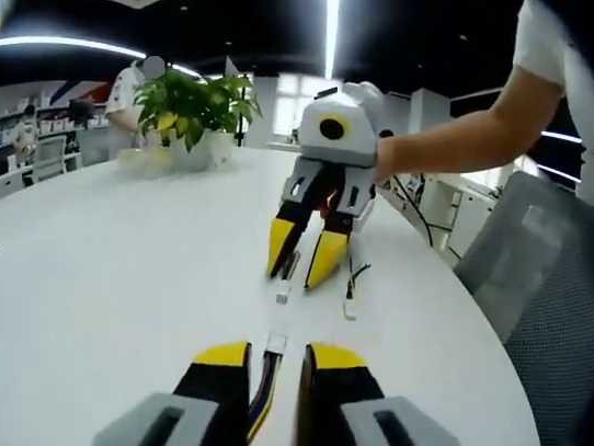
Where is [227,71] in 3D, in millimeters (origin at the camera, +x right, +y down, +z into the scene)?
(-606, -1397, 1722)

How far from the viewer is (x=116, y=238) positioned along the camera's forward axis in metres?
0.206

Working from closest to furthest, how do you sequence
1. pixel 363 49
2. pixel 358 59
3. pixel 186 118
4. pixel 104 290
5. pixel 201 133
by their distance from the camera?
1. pixel 104 290
2. pixel 186 118
3. pixel 201 133
4. pixel 363 49
5. pixel 358 59

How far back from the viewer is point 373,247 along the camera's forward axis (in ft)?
0.925

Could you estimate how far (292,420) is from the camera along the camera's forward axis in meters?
0.079

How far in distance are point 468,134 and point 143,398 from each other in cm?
40.2

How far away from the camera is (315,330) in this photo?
14.1 cm

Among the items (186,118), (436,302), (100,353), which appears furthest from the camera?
(186,118)

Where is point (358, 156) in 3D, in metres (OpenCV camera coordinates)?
(0.061, -0.065, 0.214)

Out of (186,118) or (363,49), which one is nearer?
(186,118)

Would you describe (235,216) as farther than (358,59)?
No

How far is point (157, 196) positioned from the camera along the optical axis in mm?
362

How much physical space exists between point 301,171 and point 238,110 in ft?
1.651

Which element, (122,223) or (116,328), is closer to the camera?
(116,328)

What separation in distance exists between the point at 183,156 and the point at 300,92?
5274mm

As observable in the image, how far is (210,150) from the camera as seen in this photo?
0.588 metres

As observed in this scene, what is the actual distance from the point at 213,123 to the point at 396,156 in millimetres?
507

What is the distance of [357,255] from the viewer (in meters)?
0.253

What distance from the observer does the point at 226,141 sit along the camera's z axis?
607 mm

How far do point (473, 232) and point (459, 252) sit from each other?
1.103 feet

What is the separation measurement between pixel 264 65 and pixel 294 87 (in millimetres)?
902

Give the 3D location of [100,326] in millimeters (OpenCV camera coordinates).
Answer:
(-129, 66, 99)

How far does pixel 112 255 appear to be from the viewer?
17.4 cm
